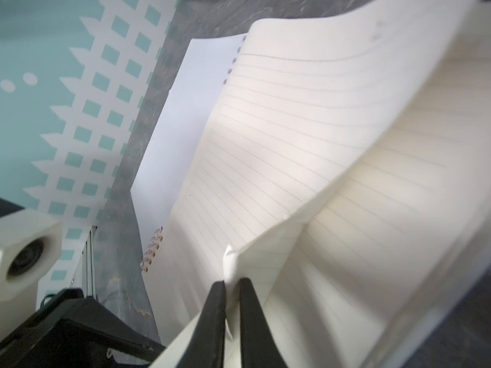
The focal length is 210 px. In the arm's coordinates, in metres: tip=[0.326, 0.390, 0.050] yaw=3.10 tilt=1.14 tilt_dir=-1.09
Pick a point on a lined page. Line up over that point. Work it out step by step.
Lined page: pixel (421, 188)
Spot straight below the gripper: (279, 296)
Error right in the image ≈ 0.074 m
Error up in the image ≈ 0.038 m
Image right, in the arm's axes = (cos(yaw), sin(yaw)) = (cos(3.10), sin(3.10)) = (-0.999, 0.042)
Image up, in the arm's axes = (-sin(yaw), cos(yaw)) = (-0.042, -0.999)
Move = error right × image right + error up × image up = 0.074 × (-0.999, 0.042) + 0.038 × (-0.042, -0.999) = (-0.076, -0.035) m
New position = tip + move = (0.326, 0.390) + (-0.076, -0.035) = (0.250, 0.355) m
Distance to move = √((-0.076)² + (-0.035)²) = 0.084 m
Lined up before moving (within 0.02 m)? 0.084 ≥ 0.02, so no
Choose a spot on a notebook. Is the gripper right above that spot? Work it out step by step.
Notebook: pixel (426, 153)
Spot straight below the gripper: (279, 296)
Error right in the image ≈ 0.079 m
Error up in the image ≈ 0.050 m
Image right, in the arm's axes = (cos(yaw), sin(yaw)) = (cos(3.10), sin(3.10)) = (-0.999, 0.042)
Image up, in the arm's axes = (-sin(yaw), cos(yaw)) = (-0.042, -0.999)
Move = error right × image right + error up × image up = 0.079 × (-0.999, 0.042) + 0.050 × (-0.042, -0.999) = (-0.081, -0.047) m
New position = tip + move = (0.326, 0.390) + (-0.081, -0.047) = (0.245, 0.343) m
Distance to move = √((-0.081)² + (-0.047)²) = 0.094 m
Lined up (within 0.02 m)? 0.094 ≥ 0.02, so no
